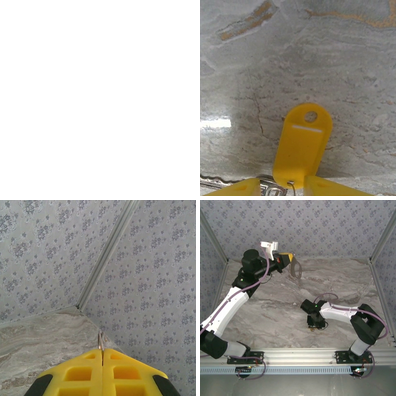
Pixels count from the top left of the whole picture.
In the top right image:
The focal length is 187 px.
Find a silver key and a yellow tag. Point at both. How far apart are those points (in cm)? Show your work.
Silver key: pixel (210, 181), depth ≈ 10.5 cm
Yellow tag: pixel (303, 143), depth ≈ 8.8 cm
Gap in the image plane ≈ 5.6 cm
Depth gap = 10.5 - 8.8 = 1.7 cm
Distance = √(gap in the image plane² + depth gap²) = √(5.6² + 1.7²) = 5.9 cm
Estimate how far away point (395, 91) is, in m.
0.079
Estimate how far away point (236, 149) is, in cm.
9.5
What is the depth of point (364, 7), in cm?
6.6
